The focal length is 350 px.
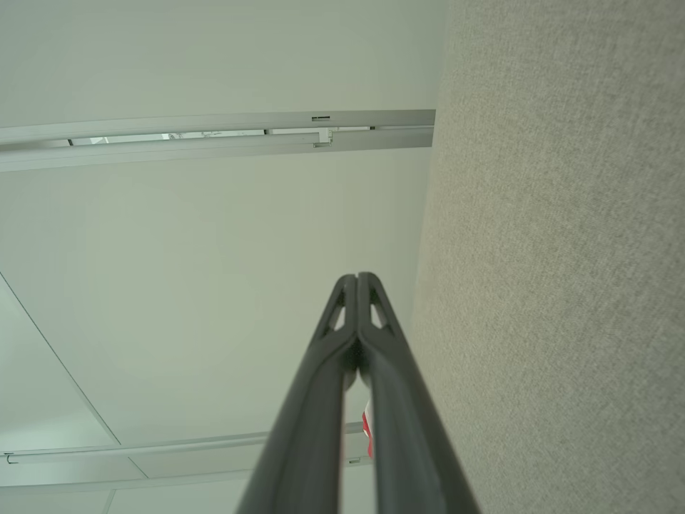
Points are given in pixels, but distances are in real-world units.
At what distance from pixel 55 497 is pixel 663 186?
5.368ft

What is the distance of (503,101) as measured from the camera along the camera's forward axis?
0.798ft

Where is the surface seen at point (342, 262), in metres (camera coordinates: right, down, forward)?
(0.002, 0.014, 0.849)

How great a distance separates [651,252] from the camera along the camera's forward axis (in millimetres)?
139

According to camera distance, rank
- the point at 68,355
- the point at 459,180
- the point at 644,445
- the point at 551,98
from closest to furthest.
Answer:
the point at 644,445 < the point at 551,98 < the point at 459,180 < the point at 68,355

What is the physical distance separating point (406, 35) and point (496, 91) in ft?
1.459

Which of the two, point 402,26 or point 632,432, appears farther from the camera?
point 402,26

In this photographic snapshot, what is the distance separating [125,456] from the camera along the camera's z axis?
1.148m

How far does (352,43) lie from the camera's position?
61.2 cm

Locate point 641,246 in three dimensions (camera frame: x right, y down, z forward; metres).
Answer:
(0.125, -0.004, 0.143)

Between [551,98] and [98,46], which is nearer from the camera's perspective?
[551,98]

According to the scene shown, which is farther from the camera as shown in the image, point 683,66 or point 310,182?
point 310,182

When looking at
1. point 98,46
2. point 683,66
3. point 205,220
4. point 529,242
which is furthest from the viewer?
point 205,220

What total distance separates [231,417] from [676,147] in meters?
1.232

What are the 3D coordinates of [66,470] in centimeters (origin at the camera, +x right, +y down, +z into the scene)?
(-93.9, 72.6, 116.9)

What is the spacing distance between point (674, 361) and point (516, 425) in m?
0.135

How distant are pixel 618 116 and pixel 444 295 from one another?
0.246 meters

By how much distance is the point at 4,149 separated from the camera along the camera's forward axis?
2.168 feet

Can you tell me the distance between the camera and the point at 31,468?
3.776 feet

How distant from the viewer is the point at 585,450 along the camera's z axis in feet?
0.592

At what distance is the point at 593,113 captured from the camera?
0.537 feet

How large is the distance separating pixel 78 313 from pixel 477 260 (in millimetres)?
968

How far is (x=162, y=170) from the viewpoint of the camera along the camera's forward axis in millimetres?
705
